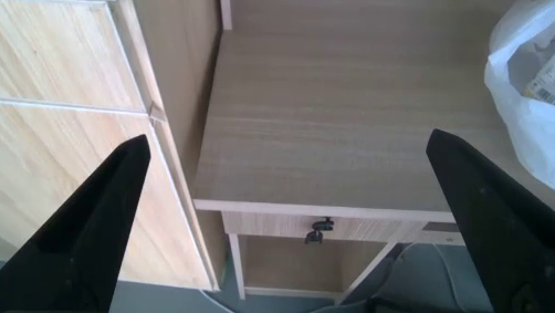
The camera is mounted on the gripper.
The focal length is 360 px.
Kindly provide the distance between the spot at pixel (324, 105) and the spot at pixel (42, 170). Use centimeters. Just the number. 41.4
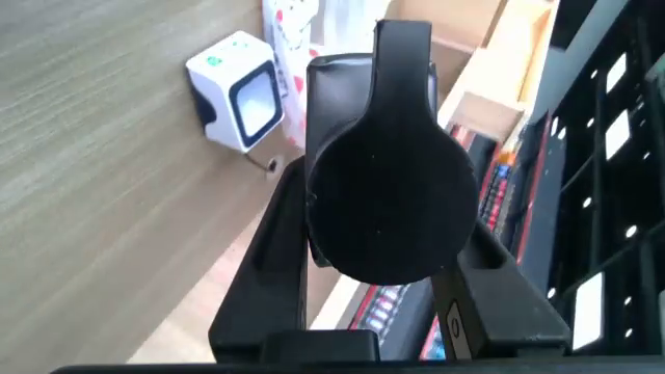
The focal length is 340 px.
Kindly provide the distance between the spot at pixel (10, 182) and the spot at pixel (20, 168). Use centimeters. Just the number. 1.2
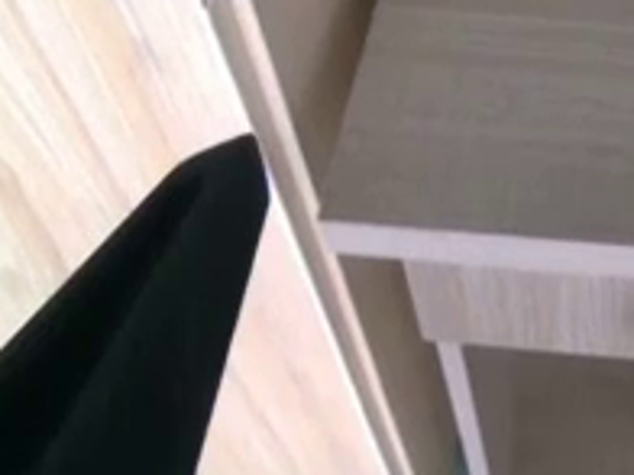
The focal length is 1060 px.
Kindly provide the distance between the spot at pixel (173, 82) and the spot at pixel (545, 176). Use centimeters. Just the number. 17.0
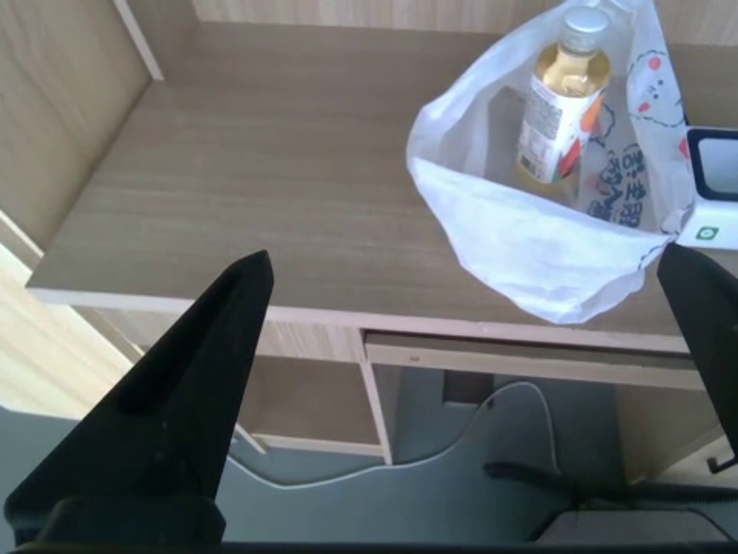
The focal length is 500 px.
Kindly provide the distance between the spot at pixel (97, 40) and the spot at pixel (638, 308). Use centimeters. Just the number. 64.4
